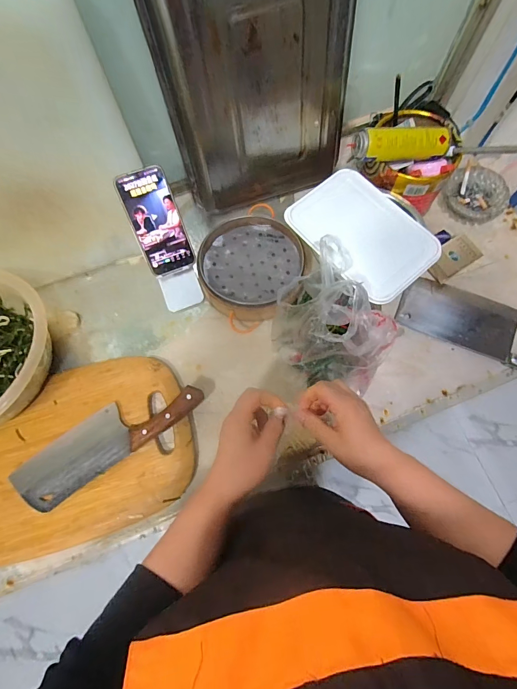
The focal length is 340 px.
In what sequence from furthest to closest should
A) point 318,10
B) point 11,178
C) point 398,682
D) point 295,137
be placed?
point 295,137
point 11,178
point 318,10
point 398,682

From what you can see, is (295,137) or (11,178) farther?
(295,137)

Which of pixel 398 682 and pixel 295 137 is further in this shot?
pixel 295 137

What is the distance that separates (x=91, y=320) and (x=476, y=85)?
2.677 ft

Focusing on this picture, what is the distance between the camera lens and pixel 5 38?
1.108 feet

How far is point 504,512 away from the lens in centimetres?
111.7

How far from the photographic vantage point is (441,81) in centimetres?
63.1

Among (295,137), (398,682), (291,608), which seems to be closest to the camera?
(398,682)

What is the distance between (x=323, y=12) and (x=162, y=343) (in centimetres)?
48.4

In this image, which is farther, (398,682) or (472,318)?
(472,318)

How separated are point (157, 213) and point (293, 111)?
245mm

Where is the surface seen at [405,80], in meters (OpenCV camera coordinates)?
(0.265, -0.476, 0.611)

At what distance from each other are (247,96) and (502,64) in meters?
0.50

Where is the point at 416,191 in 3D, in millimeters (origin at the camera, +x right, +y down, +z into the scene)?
(250, -243, 536)

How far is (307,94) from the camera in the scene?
0.48m

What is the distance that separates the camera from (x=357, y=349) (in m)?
0.43

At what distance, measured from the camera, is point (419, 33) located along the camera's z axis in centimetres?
55.0

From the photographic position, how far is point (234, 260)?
1.855ft

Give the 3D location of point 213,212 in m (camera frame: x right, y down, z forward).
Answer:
(-0.081, -0.236, 0.608)

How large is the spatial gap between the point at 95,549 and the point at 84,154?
53.8cm

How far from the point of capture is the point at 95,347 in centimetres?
56.6

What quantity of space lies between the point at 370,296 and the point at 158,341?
0.34 m

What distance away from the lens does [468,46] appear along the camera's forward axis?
57.8 cm
